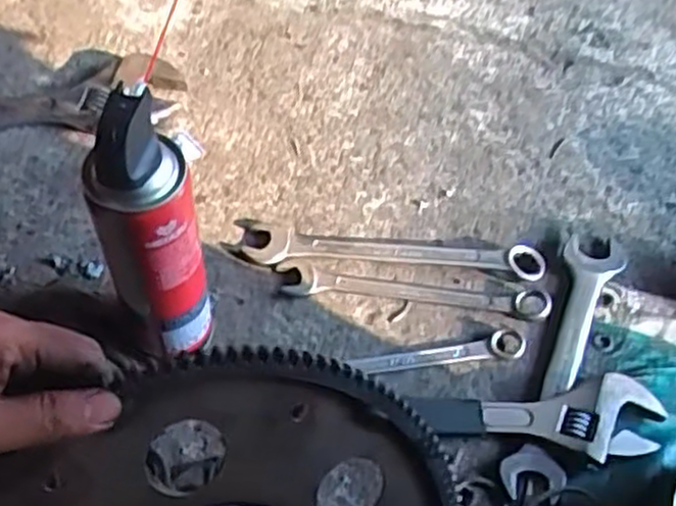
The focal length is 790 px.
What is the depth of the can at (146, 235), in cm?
51.2
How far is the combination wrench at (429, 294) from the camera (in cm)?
65.7
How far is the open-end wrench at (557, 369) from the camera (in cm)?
63.3
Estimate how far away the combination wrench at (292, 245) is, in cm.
67.2
